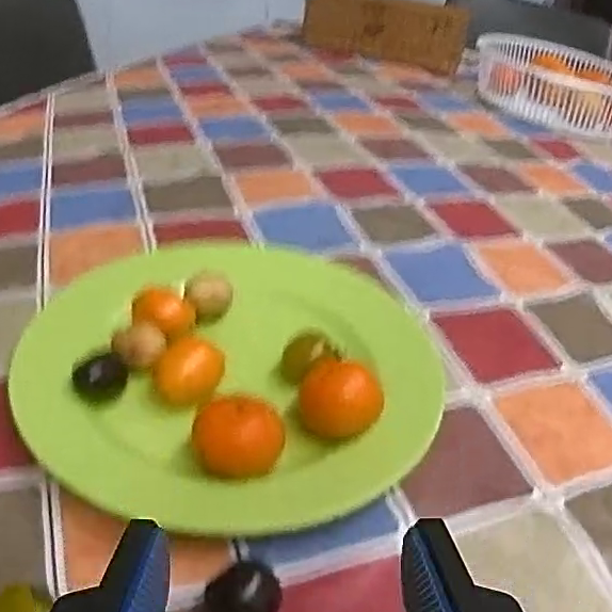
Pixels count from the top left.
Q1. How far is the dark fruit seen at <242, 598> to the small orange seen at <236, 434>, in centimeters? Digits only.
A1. 7.1

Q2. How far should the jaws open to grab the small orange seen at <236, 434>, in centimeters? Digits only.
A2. 4.0

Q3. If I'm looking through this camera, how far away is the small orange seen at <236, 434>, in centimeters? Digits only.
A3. 27.1

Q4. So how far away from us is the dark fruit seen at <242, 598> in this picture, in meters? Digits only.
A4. 0.227

